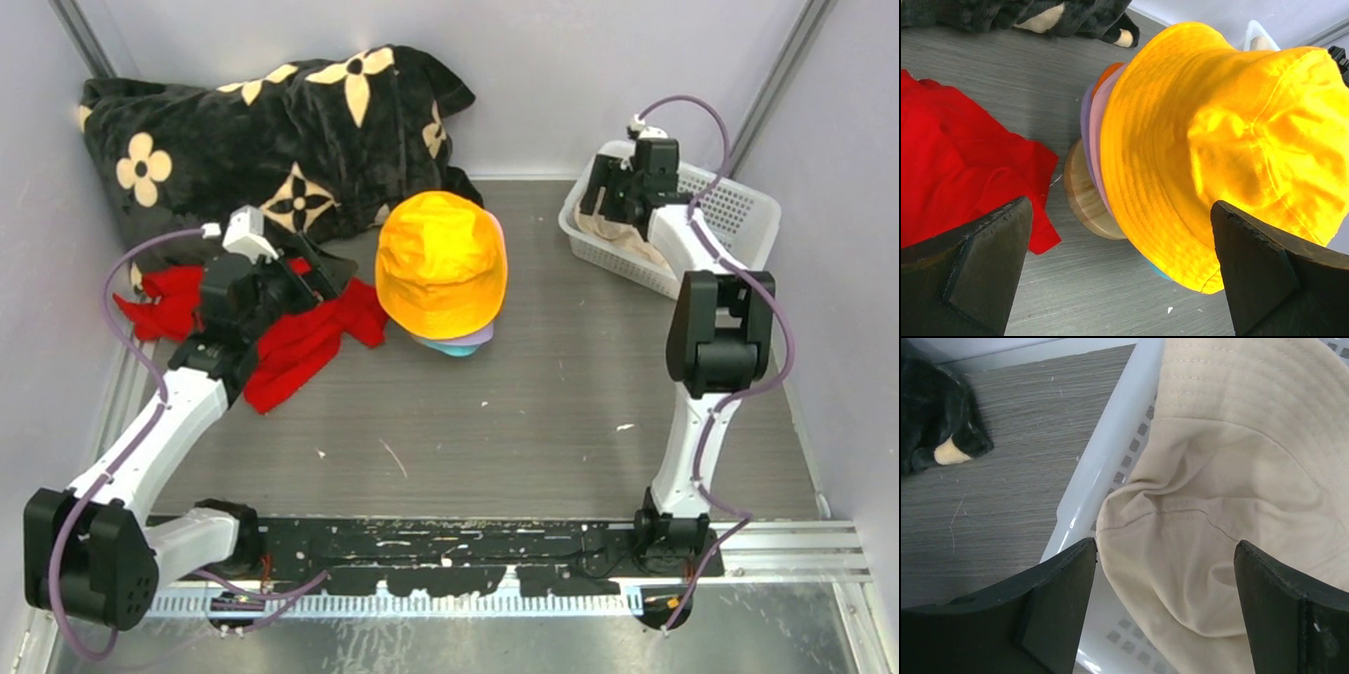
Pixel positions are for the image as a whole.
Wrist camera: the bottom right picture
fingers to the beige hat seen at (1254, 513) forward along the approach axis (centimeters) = 3.9
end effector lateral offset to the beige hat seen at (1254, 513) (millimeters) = right: 57
